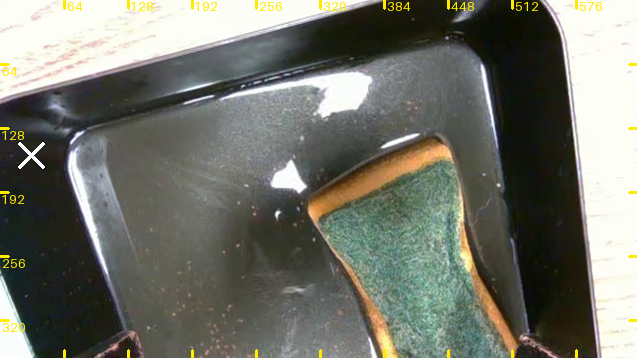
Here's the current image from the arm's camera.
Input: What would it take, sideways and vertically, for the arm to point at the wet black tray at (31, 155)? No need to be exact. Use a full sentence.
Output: The lateral and vertical move bringing the gripper in line with the wet black tray at (31, 155) is 107 mm left and 32 mm up.
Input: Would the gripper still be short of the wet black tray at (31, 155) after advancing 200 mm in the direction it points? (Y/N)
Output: N.
